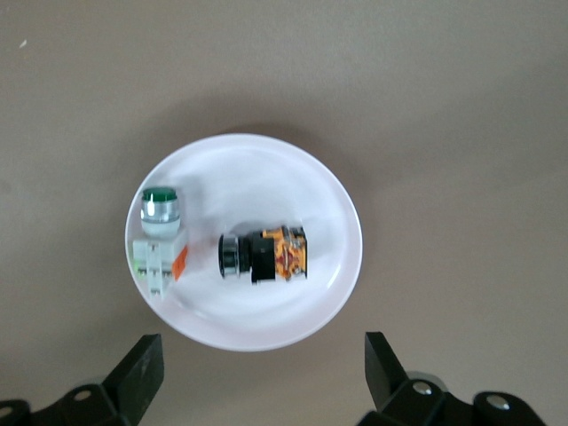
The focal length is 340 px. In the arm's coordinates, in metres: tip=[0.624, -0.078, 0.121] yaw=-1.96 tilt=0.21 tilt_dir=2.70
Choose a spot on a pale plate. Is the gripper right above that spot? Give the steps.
Pale plate: pixel (237, 182)
Where the gripper would land: (271, 250)
Offset right in the image ≈ -0.026 m
Offset up in the image ≈ 0.048 m
Image right, in the arm's axes = (cos(yaw), sin(yaw)) = (cos(-1.96), sin(-1.96)) = (-0.379, -0.925)
Image up, in the arm's axes = (-sin(yaw), cos(yaw)) = (0.925, -0.379)
Move = offset right × image right + offset up × image up = -0.026 × (-0.379, -0.925) + 0.048 × (0.925, -0.379) = (0.054, 0.006) m
Target = tip + move = (0.624, -0.078) + (0.054, 0.006) = (0.678, -0.072) m
Length of the move = √(0.054² + 0.006²) = 0.054 m
Lined up (within 0.02 m)? 0.054 ≥ 0.02, so no
